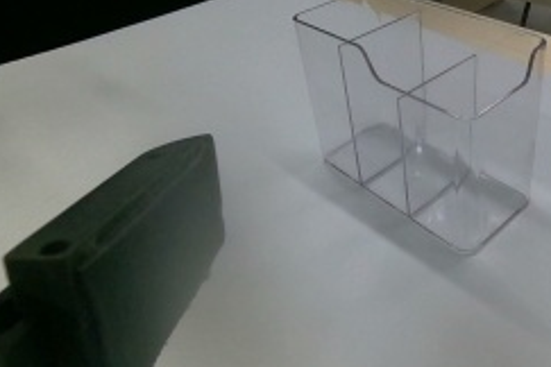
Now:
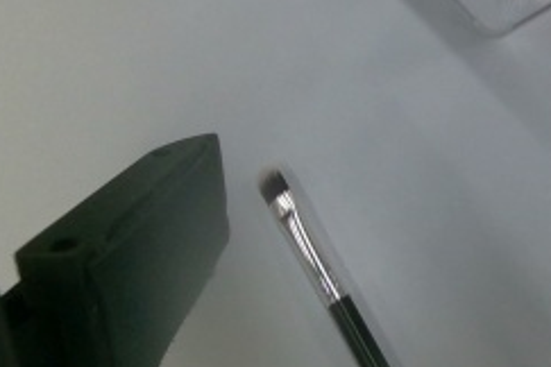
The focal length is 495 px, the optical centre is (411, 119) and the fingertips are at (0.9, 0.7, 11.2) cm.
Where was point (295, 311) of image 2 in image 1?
out of view
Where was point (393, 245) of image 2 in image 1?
out of view
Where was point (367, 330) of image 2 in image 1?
out of view
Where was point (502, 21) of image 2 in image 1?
[472, 242]
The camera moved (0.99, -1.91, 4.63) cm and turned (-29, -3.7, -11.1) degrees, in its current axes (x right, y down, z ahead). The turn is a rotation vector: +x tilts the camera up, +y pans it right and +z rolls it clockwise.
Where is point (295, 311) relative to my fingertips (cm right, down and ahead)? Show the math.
In image 1: out of view, so can't triangulate
Depth ≈ 15.3 cm
Right of the camera = (x - centre x) × depth / focal length = (295 - 411) × 15.3 / 495 = -3.6 cm
Down from the camera = (y - centre y) × depth / focal length = (311 - 119) × 15.3 / 495 = 5.9 cm
From the fingertips = (right, down, depth) - fingertips = (-3.6, 5.9, 15.3) - (0.9, 0.7, 11.2) = (-4.5, 5.2, 4.1) cm
If I closed now, would that point be between the fingertips? no
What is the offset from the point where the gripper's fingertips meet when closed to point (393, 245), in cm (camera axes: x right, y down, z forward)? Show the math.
In image 1: out of view, so can't triangulate
Depth ≈ 16.3 cm
Right of the camera = (x - centre x) × depth / focal length = (393 - 411) × 16.3 / 495 = -0.6 cm
Down from the camera = (y - centre y) × depth / focal length = (245 - 119) × 16.3 / 495 = 4.1 cm
From the fingertips = (right, down, depth) - fingertips = (-0.6, 4.1, 16.3) - (0.9, 0.7, 11.2) = (-1.5, 3.4, 5.1) cm
If I closed now, would that point be between the fingertips? no
